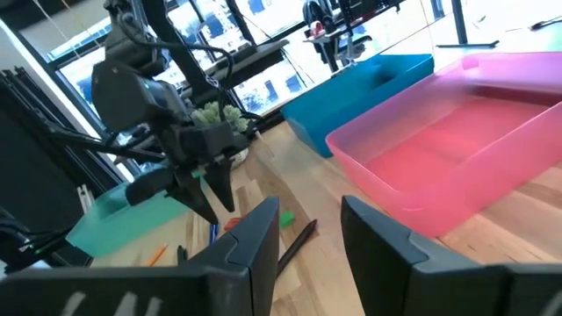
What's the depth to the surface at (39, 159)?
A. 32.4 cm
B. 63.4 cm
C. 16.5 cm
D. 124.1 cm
B. 63.4 cm
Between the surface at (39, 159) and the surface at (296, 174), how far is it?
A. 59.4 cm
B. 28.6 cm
A. 59.4 cm
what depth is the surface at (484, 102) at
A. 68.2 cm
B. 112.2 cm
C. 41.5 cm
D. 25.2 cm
C. 41.5 cm
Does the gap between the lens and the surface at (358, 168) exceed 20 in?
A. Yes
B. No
B. No
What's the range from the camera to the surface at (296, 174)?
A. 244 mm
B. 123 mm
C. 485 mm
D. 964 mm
C. 485 mm
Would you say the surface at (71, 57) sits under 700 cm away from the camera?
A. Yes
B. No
A. Yes
